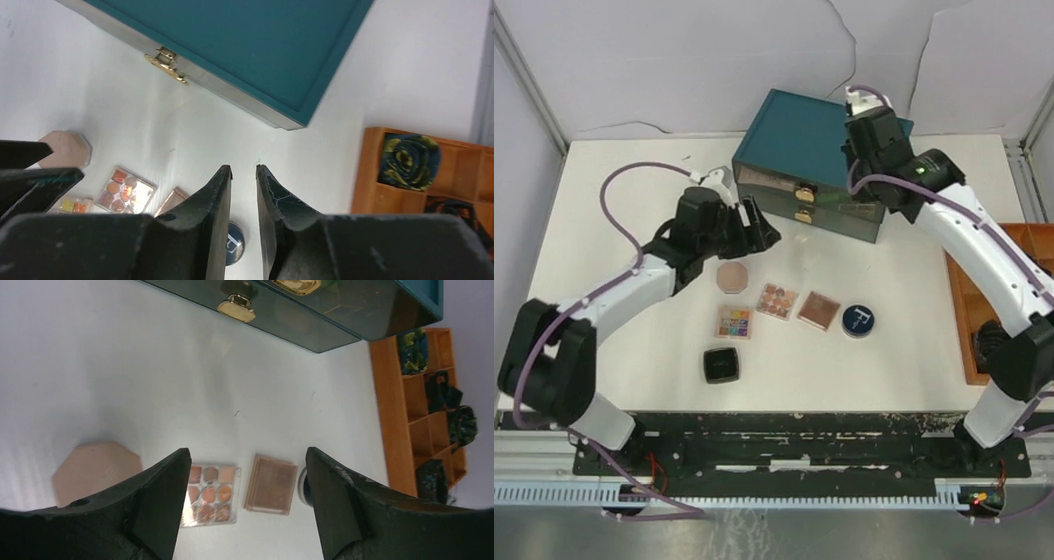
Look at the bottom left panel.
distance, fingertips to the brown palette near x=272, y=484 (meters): 0.190
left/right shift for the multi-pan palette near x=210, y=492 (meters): 0.043 to the left
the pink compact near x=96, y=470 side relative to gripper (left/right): left
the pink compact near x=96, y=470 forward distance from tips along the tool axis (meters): 0.018
